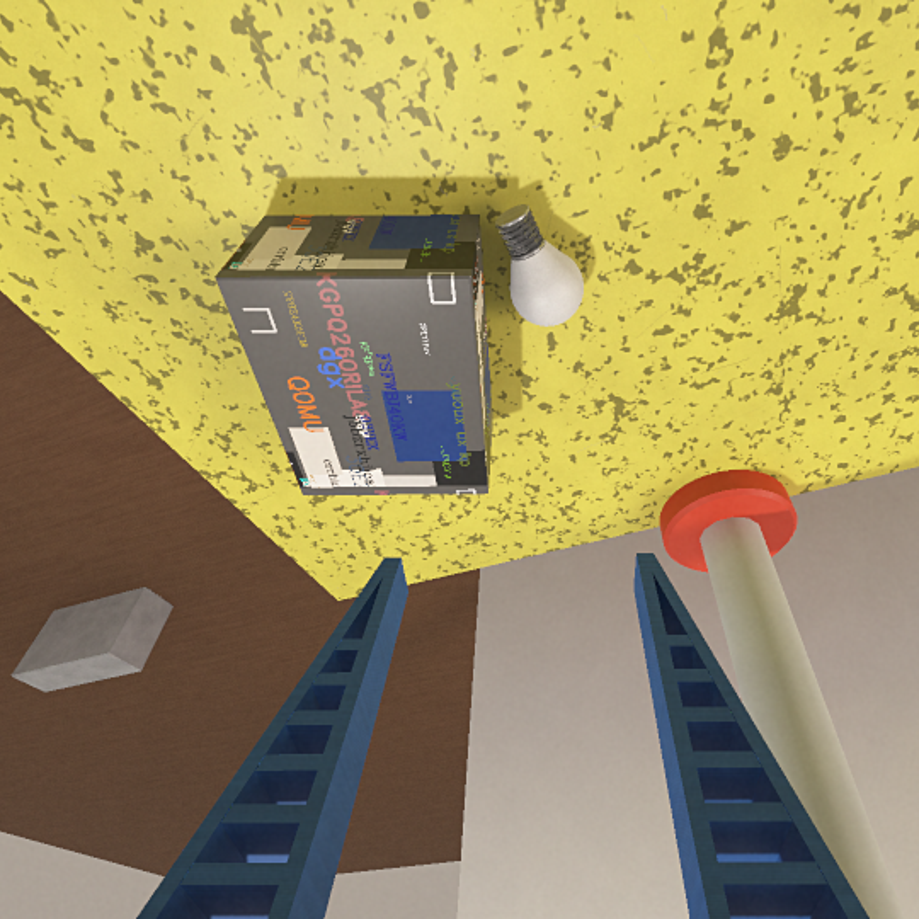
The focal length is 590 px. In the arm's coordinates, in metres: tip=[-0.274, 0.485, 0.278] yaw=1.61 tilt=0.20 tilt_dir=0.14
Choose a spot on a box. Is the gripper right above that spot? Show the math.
Box: pixel (370, 349)
Where the gripper would land: (522, 177)
Offset right in the image ≈ -0.066 m
Offset up in the image ≈ -0.045 m
Image right, in the arm's axes = (cos(yaw), sin(yaw)) = (cos(1.61), sin(1.61)) = (-0.039, 0.999)
Image up, in the arm's axes = (-sin(yaw), cos(yaw)) = (-0.999, -0.039)
Move = offset right × image right + offset up × image up = -0.066 × (-0.039, 0.999) + (-0.045) × (-0.999, -0.039) = (0.048, -0.064) m
Target = tip + move = (-0.274, 0.485) + (0.048, -0.064) = (-0.226, 0.421) m
Distance to move = √(0.048² + (-0.064)²) = 0.080 m
Lined up (within 0.02 m)? 0.080 ≥ 0.02, so no
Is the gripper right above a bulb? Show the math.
Bulb: pixel (538, 271)
Where the gripper would land: (522, 177)
Offset right in the image ≈ 0.006 m
Offset up in the image ≈ -0.029 m
Image right, in the arm's axes = (cos(yaw), sin(yaw)) = (cos(1.61), sin(1.61)) = (-0.039, 0.999)
Image up, in the arm's axes = (-sin(yaw), cos(yaw)) = (-0.999, -0.039)
Move = offset right × image right + offset up × image up = 0.006 × (-0.039, 0.999) + (-0.029) × (-0.999, -0.039) = (0.029, 0.007) m
Target = tip + move = (-0.274, 0.485) + (0.029, 0.007) = (-0.245, 0.492) m
Distance to move = √(0.029² + 0.007²) = 0.030 m
Lined up (within 0.02 m)? 0.030 ≥ 0.02, so no
